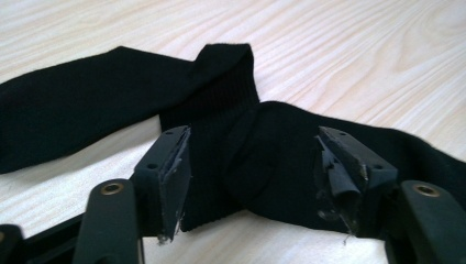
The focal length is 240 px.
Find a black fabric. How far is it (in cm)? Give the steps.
Position in the image: (73, 101)
Opposite edges: (232, 212), (233, 45)
Size in the image = √((233 - 232)² + (212 - 45)²) = 167 px
Physical size ≈ 11.5 cm
Distance from the camera = focal length · physical size / size in the image = 240 · 11.5 / 167 = 16.5 cm
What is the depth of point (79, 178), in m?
0.144
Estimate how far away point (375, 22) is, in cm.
23.7
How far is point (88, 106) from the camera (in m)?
0.161
